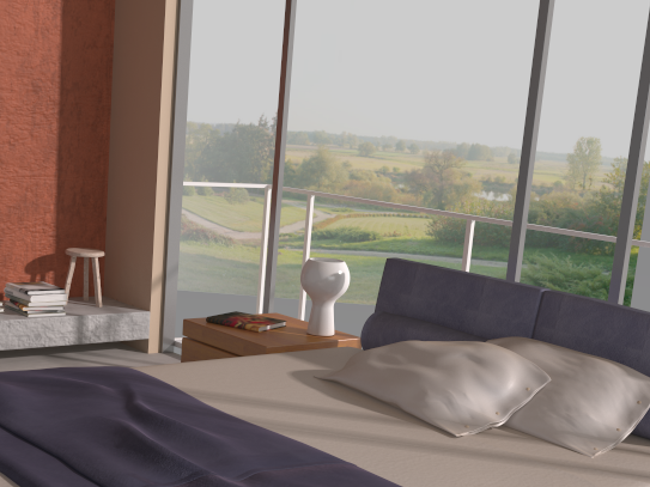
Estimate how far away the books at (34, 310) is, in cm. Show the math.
Edge pixels: (3, 306), (66, 312)
Physical size ≈ 37.7 cm
Size in the image = √((66 - 3)² + (312 - 306)²) = 63 px
Focal length ≈ 1060 px
Depth = focal length · physical size / size in the image = 1060 · 37.7 / 63 = 634.3 cm
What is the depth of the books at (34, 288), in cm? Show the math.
Edge pixels: (5, 289), (61, 288)
Physical size ≈ 33.6 cm
Size in the image = √((61 - 5)² + (289 - 288)²) = 56 px
Depth = focal length · physical size / size in the image = 1060 · 33.6 / 56 = 636.0 cm
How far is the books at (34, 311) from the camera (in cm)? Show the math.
Edge pixels: (4, 309), (66, 313)
Physical size ≈ 37.2 cm
Size in the image = √((66 - 4)² + (313 - 309)²) = 62 px
Depth = focal length · physical size / size in the image = 1060 · 37.2 / 62 = 636.0 cm
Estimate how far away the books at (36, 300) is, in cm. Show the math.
Edge pixels: (7, 300), (66, 298)
Physical size ≈ 35.2 cm
Size in the image = √((66 - 7)² + (300 - 298)²) = 59 px
Depth = focal length · physical size / size in the image = 1060 · 35.2 / 59 = 632.4 cm
